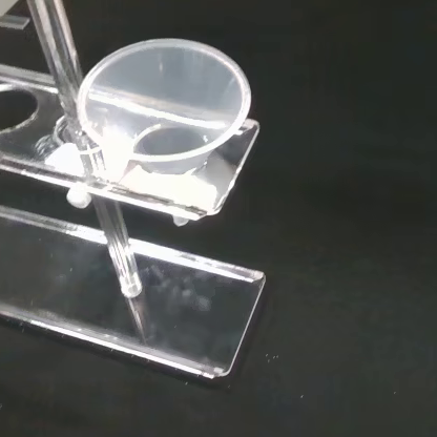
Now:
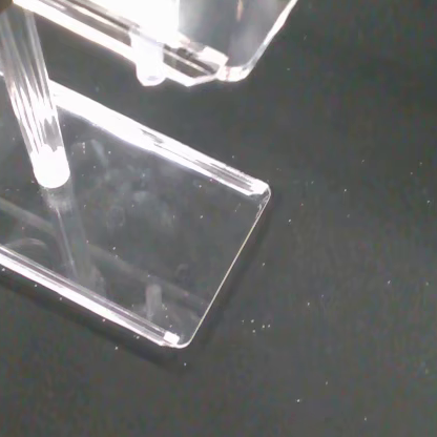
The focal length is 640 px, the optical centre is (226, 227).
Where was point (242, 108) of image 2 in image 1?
[240, 230]
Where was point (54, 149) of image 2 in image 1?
[132, 274]
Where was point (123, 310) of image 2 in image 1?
[186, 361]
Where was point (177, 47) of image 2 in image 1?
[189, 205]
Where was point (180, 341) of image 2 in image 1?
[223, 371]
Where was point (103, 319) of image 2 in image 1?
[175, 369]
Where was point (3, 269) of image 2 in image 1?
[111, 350]
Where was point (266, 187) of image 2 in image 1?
[262, 274]
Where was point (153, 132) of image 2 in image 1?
[188, 254]
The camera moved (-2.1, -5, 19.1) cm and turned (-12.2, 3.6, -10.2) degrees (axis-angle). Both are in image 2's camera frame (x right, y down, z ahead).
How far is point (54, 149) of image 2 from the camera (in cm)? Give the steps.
In image 1: (132, 274)
Lens distortion: small
With the camera's turn undone = (132, 274) rotated by (12.2, -3.6, 10.2) degrees = (95, 116)
Parallax in x = 95 - 54 = 41 px
Pixels from centre = 95 - 226 = -131 px
Depth = (focal length × move right - pixels from centre × move ahead) / parallax = (640 × (-2.1) - (-131) × 19.1) / 41 = (-1344 - (-2502.1)) / 41 = 1158.1 / 41 = 28.2 cm
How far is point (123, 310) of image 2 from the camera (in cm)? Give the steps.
In image 1: (186, 361)
Lens distortion: small
With the camera's turn undone = (186, 361) rotated by (12.2, -3.6, 10.2) degrees = (136, 211)
Parallax in y = 211 - 310 = -99 px
Pixels from centre = 211 - 227 = -16 px
Depth = (focal length × move down - pixels from centre × move ahead) / parallax = (640 × (-5) - (-16) × 19.1) / (-99) = (-3200 - (-305.6)) / (-99) = -2894.4 / (-99) = 29.2 cm
